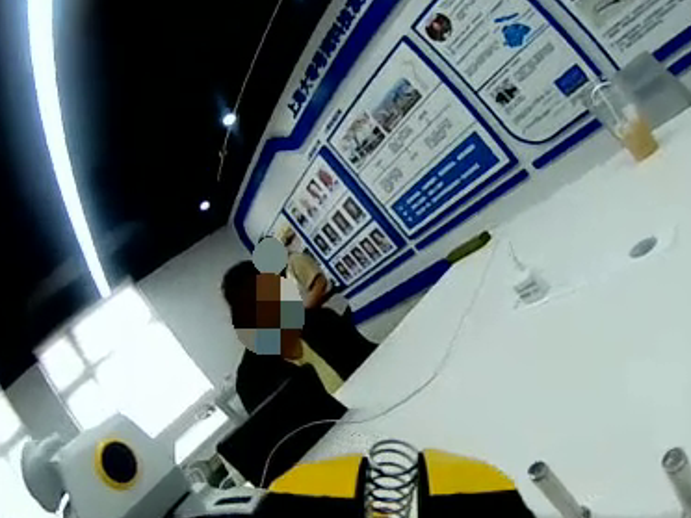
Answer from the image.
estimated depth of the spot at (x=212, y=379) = 444 centimeters
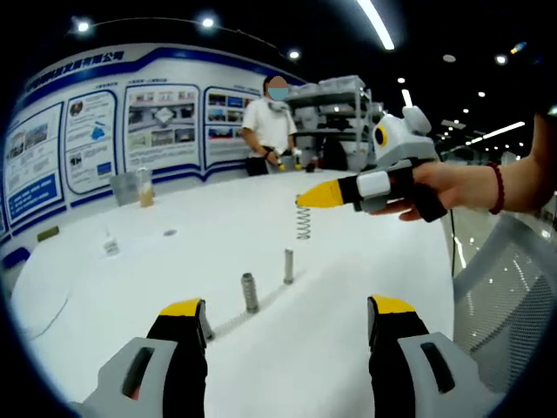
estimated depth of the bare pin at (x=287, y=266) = 26 centimeters
